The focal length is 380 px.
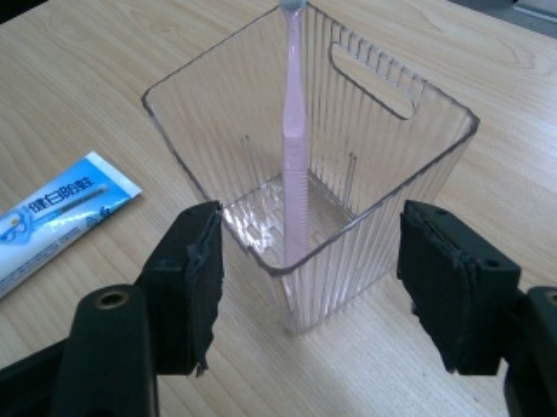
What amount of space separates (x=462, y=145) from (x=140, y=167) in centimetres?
22.9

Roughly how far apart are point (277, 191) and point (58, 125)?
0.669 ft

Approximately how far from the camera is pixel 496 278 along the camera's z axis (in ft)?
0.23

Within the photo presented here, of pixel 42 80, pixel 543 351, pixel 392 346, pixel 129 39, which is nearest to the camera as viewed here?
pixel 543 351

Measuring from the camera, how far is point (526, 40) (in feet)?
1.05

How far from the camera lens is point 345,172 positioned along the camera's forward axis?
0.23 meters

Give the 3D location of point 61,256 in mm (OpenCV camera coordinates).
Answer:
(-144, 32, 250)

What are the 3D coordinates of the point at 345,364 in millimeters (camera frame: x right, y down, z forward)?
(35, 82, 199)

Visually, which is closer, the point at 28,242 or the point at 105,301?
the point at 105,301

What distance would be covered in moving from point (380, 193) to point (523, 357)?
143mm

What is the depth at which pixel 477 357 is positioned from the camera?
76 mm

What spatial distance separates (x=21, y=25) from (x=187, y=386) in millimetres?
431

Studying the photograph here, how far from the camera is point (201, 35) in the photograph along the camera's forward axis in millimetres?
368

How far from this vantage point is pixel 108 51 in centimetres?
37.0

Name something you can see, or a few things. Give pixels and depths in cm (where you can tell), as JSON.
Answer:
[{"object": "pink toothbrush", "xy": [295, 146], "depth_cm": 18.3}, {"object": "clear ribbed cup", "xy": [321, 198]}]

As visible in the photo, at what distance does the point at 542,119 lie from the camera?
10.78 inches

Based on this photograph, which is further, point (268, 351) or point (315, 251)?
point (268, 351)

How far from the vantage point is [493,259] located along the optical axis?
0.07 meters
